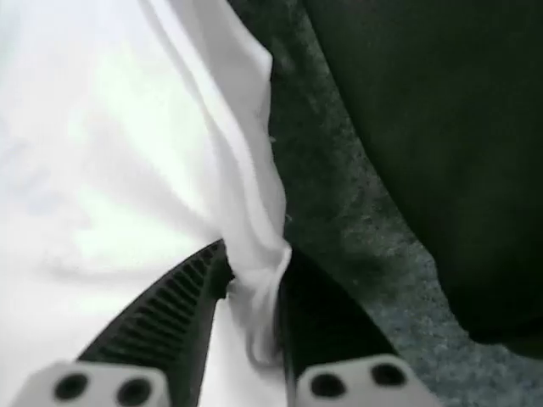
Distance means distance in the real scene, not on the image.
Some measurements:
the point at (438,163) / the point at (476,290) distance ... 4.1 cm
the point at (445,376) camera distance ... 12.6 cm
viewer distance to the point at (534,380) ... 12.1 cm
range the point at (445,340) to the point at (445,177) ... 5.3 cm
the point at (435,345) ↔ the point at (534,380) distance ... 3.3 cm
